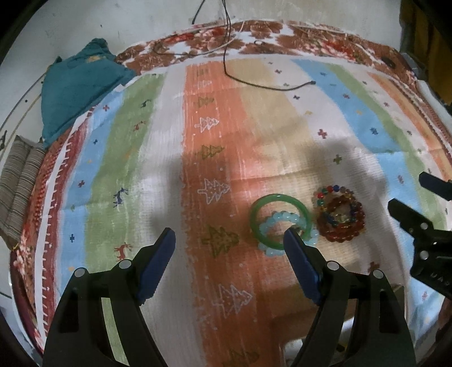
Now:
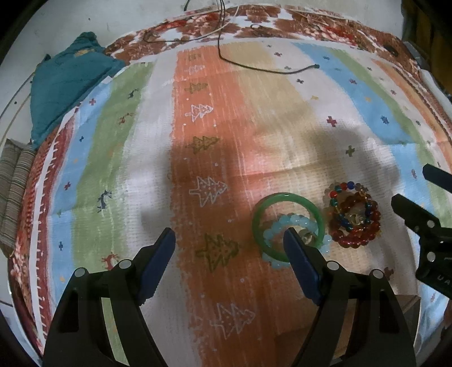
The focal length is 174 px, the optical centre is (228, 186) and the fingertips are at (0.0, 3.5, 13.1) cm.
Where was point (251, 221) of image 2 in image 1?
[249, 216]
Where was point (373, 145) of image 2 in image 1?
[359, 154]
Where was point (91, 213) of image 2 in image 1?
[106, 208]
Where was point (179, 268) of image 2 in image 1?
[187, 253]
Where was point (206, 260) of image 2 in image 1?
[210, 247]
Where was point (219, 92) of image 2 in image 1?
[224, 107]
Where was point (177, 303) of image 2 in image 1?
[183, 285]
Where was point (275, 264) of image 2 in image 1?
[269, 252]
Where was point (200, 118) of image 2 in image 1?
[208, 129]
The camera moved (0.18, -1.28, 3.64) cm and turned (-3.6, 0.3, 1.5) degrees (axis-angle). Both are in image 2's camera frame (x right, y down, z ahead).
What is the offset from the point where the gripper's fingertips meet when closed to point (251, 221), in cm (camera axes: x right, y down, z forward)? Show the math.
In image 1: (249, 216)
Lens distortion: small
With the camera's turn undone = (249, 216) rotated by (3.6, -0.3, -1.5) degrees = (249, 204)
Disparity in y = 204 - 221 = -17 px
Pixels from centre = 204 - 186 = 18 px
Depth = (focal length · move down - pixels from centre · move ahead) / disparity = (174 · (-1.28) - 18 · 3.64) / (-17) = (-222.72 - 65.52) / (-17) = -288.24 / (-17) = 17.0 cm
Right of the camera = (x - centre x) · depth / focal length = (251 - 228) · 17.0 / 174 = 2.2 cm
Down from the camera = (y - centre y) · depth / focal length = (221 - 186) · 17.0 / 174 = 3.4 cm
From the fingertips = (right, down, depth) - fingertips = (2.2, 3.4, 17.0) - (0.0, 3.5, 13.1) = (2.2, -0.1, 3.9) cm
Between the fingers? no
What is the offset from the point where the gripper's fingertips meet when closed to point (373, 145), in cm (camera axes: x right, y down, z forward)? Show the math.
In image 1: (359, 154)
Lens distortion: too large to triangulate
Depth ≈ 18.1 cm
Right of the camera ≈ 20.9 cm
Down from the camera ≈ -5.9 cm
From the fingertips = (right, down, depth) - fingertips = (20.9, -5.9, 18.1) - (0.0, 3.5, 13.1) = (20.9, -9.4, 5.0) cm
Between the fingers? no
